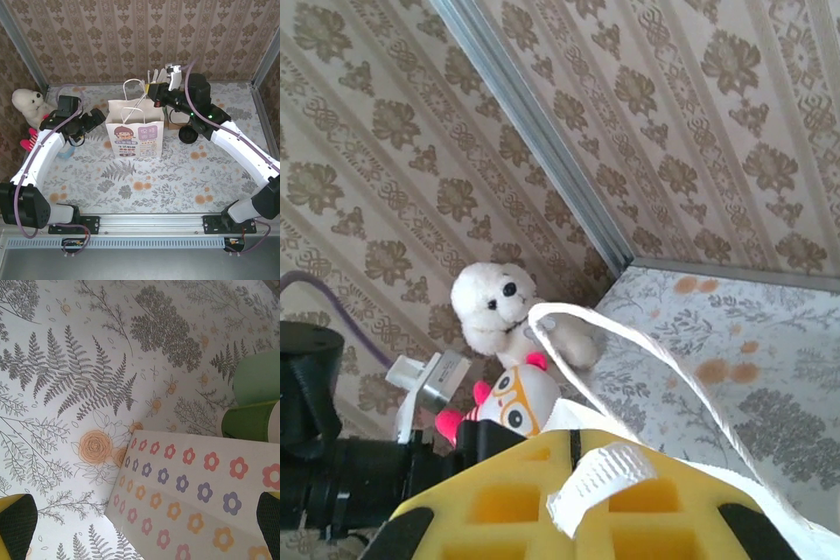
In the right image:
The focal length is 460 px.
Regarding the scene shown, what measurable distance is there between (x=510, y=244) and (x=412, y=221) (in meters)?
0.168

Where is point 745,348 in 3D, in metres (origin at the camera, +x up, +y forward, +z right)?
(-0.086, 0.566, 0.232)

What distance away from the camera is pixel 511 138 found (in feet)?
2.465

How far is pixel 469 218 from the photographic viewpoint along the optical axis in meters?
0.727

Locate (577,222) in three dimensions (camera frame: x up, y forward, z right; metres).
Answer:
(0.108, 0.850, 0.034)

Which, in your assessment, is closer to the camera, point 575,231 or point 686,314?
point 686,314

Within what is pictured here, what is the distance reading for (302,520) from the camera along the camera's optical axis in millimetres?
282

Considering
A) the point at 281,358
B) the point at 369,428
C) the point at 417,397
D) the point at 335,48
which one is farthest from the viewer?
the point at 369,428

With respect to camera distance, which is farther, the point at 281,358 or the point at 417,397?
the point at 417,397

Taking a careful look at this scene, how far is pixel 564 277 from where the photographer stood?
0.850m

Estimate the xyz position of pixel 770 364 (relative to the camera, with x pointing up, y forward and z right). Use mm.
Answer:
(-99, 529, 248)

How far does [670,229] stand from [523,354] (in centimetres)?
31.7

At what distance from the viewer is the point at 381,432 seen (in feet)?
2.250

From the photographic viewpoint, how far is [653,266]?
818 mm

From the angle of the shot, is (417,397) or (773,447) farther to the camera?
(773,447)

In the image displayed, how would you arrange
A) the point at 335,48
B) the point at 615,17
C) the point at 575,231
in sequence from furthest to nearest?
1. the point at 575,231
2. the point at 335,48
3. the point at 615,17

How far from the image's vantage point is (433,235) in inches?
27.44

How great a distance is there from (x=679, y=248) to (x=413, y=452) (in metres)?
0.589

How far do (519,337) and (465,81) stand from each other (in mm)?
397

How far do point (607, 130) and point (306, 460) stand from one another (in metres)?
0.564

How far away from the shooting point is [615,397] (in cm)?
62.6

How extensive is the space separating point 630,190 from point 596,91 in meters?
0.178

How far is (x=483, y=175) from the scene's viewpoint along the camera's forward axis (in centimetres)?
73.2
